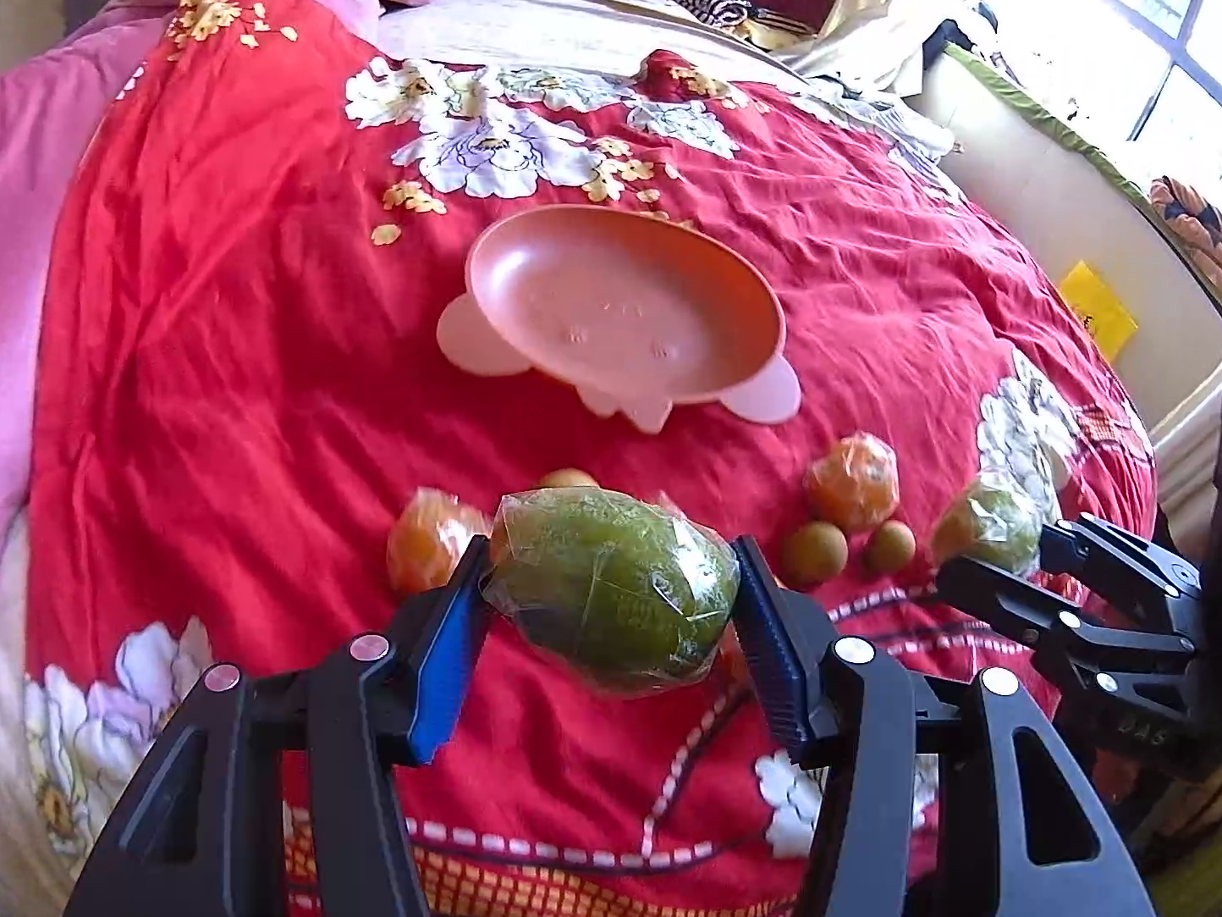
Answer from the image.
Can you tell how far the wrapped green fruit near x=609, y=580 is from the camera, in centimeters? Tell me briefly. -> Around 9.0 centimeters.
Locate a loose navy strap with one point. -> The camera can't see the loose navy strap from here.
